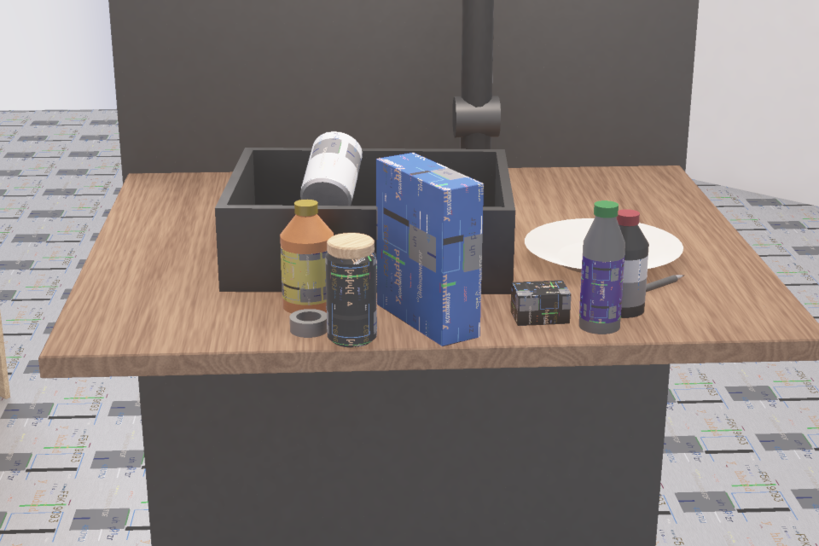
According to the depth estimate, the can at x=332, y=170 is one hundred eighty-seven centimetres from the camera.
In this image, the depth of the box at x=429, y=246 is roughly one hundred sixty-two centimetres.
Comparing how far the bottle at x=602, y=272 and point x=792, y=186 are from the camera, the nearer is the bottle at x=602, y=272.
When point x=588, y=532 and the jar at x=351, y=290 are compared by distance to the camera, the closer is the jar at x=351, y=290.
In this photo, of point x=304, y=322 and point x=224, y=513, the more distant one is point x=224, y=513.
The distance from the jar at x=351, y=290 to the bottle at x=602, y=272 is thirty-one centimetres.
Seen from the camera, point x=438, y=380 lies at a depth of two hundred fifty-one centimetres.
